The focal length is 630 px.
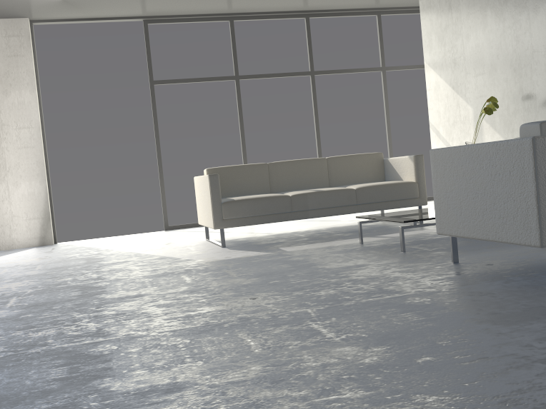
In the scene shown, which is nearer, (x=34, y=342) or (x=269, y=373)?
(x=269, y=373)

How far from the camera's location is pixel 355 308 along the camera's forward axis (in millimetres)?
2449

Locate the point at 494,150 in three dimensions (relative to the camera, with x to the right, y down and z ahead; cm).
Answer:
(95, -23, 274)

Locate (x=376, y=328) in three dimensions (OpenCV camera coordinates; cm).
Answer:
(35, 41, 212)

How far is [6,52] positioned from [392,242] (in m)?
4.80

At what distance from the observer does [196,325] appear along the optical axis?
241 centimetres

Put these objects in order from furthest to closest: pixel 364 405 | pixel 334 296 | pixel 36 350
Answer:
pixel 334 296
pixel 36 350
pixel 364 405

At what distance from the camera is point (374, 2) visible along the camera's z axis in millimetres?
7732

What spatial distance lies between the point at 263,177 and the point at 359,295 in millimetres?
3135

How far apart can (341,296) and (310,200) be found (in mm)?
2534

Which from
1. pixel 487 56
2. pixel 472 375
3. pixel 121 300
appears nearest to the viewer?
pixel 472 375

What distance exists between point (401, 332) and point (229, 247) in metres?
3.07

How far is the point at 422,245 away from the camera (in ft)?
13.4

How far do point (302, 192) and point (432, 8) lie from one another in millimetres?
2984

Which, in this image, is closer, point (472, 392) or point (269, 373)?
point (472, 392)

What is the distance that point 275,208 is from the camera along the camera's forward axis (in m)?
5.12

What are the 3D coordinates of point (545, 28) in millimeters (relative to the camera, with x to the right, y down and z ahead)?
(2225, -1436, 5262)

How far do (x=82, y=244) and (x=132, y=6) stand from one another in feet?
8.60

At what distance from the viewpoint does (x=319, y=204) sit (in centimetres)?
522

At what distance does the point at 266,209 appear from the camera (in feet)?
16.7

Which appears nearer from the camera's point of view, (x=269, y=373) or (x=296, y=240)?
(x=269, y=373)

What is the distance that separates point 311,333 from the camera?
7.00 feet

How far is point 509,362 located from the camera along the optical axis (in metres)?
1.66
